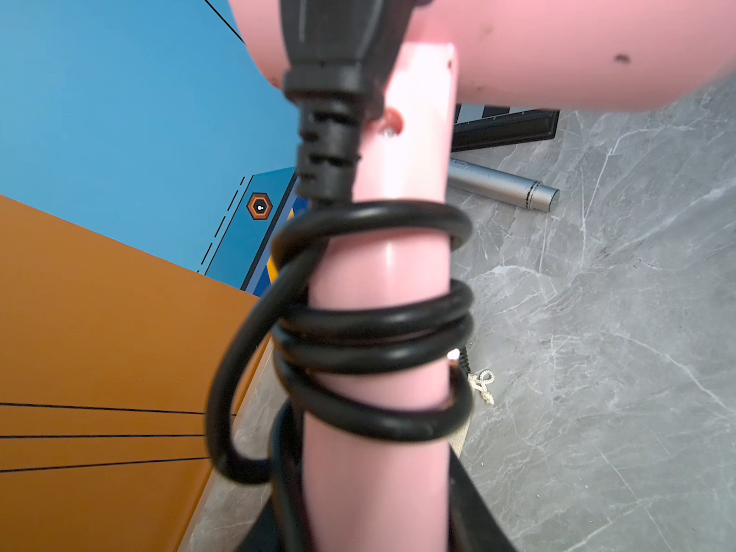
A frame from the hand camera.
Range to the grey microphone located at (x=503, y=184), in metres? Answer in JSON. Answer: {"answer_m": 0.377}
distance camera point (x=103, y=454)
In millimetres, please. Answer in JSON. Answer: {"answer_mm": 440}
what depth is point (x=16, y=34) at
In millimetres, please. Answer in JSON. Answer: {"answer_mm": 313}
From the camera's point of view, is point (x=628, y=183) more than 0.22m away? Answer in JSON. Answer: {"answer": true}
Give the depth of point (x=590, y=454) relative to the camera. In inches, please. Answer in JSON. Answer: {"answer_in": 10.7}
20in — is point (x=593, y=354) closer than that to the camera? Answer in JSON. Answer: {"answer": true}
